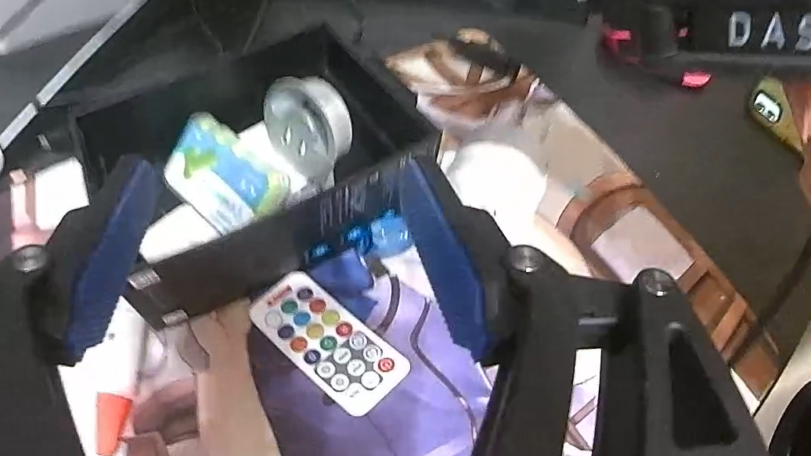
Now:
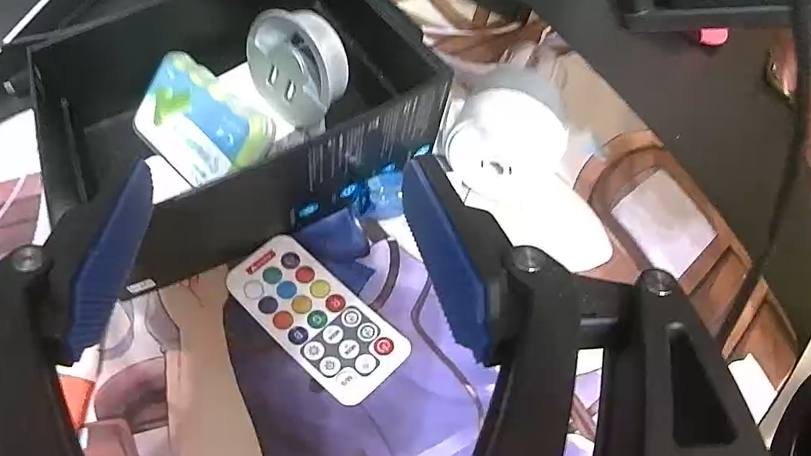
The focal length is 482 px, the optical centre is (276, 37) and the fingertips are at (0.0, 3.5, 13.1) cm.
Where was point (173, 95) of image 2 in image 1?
[200, 153]
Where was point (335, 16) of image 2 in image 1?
[340, 82]
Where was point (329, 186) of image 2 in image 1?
[337, 230]
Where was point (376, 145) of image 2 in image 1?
[377, 194]
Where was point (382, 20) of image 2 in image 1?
[381, 88]
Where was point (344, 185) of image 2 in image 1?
[350, 229]
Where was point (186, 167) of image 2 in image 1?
[213, 216]
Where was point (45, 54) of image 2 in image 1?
[86, 119]
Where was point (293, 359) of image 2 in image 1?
[308, 377]
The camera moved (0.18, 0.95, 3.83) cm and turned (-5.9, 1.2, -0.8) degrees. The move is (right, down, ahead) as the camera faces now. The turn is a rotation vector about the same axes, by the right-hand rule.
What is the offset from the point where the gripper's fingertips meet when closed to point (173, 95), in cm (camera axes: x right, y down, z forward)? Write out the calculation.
Match in image 1: (200, 153)
Lens distortion: small
Without the rotation = (200, 153) rotated by (5.9, -1.2, 0.8) degrees = (190, 101)
Shift in x = 190 - 173 = 17 px
Pixels from centre = 190 - 276 = -86 px
Depth = (focal length * move right - pixels from centre * move ahead) / shift = (482 * 0.18 - (-86) * 3.83) / 17 = (86.76 - (-329.38)) / 17 = 416.14 / 17 = 24.5 cm
Right of the camera ~ -5.4 cm
Down from the camera ~ 3.0 cm
Offset = (right, down, depth) - fingertips = (-5.4, 3.0, 24.5) - (0.0, 3.5, 13.1) = (-5.4, -0.5, 11.4) cm
Is that point where the fingertips would close? no
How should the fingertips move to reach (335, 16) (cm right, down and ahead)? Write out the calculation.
Match in image 1: (340, 82)
Lens distortion: small
Without the rotation = (340, 82) rotated by (5.9, -1.2, 0.8) degrees = (329, 33)
Shift in y = 33 - 16 = 17 px
Pixels from centre = 33 - 37 = -4 px
Depth = (focal length * move down - pixels from centre * move ahead) / shift = (482 * 0.95 - (-4) * 3.83) / 17 = (457.9 - (-15.32)) / 17 = 473.22 / 17 = 27.8 cm
Right of the camera = (x - centre x) * depth / focal length = (335 - 276) * 27.8 / 482 = 3.4 cm
Down from the camera = (y - centre y) * depth / focal length = (16 - 37) * 27.8 / 482 = -1.2 cm
Offset = (right, down, depth) - fingertips = (3.4, -1.2, 27.8) - (0.0, 3.5, 13.1) = (3.4, -4.7, 14.7) cm
Is that point where the fingertips would close? no
